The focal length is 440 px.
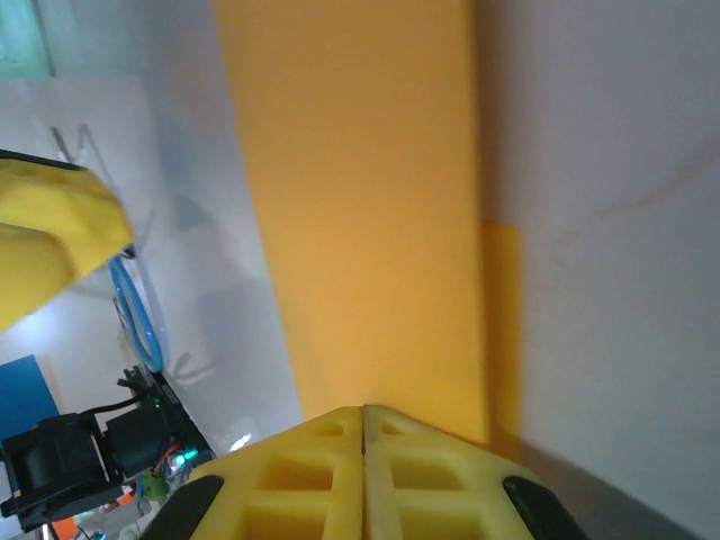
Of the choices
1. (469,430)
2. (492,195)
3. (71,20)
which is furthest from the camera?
(71,20)

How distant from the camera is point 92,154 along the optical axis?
1.337 ft

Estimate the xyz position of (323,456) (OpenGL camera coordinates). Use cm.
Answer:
(-0.6, -3.0, -7.1)

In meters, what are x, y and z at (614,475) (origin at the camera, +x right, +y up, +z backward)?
(0.039, -0.031, -0.067)

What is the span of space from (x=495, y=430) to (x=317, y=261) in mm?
62

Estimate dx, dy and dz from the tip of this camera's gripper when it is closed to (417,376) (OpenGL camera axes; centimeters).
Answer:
(1.2, 1.0, -0.6)

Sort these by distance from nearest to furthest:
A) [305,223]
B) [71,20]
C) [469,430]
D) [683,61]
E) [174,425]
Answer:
[683,61]
[469,430]
[305,223]
[71,20]
[174,425]

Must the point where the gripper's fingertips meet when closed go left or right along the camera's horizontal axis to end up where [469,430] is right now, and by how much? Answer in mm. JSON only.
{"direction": "right", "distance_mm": 22}

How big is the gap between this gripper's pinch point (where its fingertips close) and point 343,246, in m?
0.04

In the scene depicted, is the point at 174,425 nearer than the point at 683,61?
No

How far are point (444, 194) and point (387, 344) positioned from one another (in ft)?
0.14

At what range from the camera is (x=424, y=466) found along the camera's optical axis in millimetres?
72

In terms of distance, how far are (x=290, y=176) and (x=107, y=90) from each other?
0.22 m

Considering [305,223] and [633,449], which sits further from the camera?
[305,223]

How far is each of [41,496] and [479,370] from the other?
44.0 centimetres

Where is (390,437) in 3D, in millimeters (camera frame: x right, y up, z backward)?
(6, -29, -75)

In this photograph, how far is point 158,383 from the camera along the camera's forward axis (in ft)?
1.62

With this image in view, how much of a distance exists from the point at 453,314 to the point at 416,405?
31 mm

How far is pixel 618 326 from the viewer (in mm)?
59

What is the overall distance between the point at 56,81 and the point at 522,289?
0.55 m

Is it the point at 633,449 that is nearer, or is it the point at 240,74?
the point at 633,449

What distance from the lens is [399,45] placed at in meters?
0.07

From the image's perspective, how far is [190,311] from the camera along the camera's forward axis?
0.28m

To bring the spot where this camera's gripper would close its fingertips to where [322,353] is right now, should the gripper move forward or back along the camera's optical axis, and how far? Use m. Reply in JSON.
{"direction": "forward", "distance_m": 0.044}

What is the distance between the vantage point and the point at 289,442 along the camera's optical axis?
7.4 centimetres

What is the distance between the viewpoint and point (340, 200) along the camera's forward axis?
103mm

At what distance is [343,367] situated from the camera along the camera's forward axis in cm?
12.8
